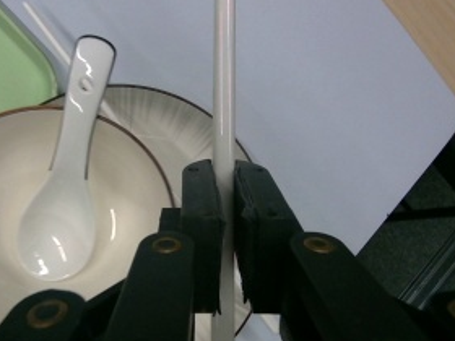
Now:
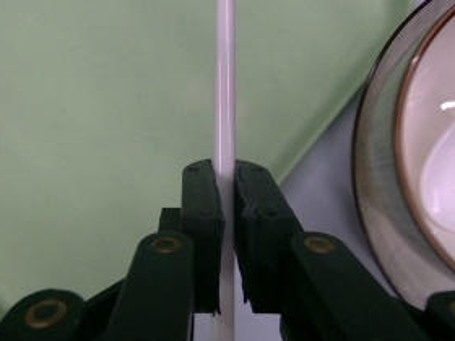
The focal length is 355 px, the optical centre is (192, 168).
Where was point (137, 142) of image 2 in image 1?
out of view
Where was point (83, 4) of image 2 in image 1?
out of view
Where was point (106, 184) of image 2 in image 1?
out of view
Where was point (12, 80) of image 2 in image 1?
out of view
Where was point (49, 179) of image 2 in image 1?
out of view
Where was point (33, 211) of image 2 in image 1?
out of view
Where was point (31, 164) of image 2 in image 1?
out of view
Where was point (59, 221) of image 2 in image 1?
out of view
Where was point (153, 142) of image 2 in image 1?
out of view
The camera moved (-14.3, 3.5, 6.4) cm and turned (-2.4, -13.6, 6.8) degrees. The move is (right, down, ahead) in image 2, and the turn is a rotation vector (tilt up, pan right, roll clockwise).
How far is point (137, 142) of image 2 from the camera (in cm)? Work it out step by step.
Match in image 1: out of view, so can't triangulate
Depth by eye ≈ 18.2 cm
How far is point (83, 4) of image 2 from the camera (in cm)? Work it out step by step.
Match in image 1: out of view, so can't triangulate
Depth by eye ≈ 18.7 cm
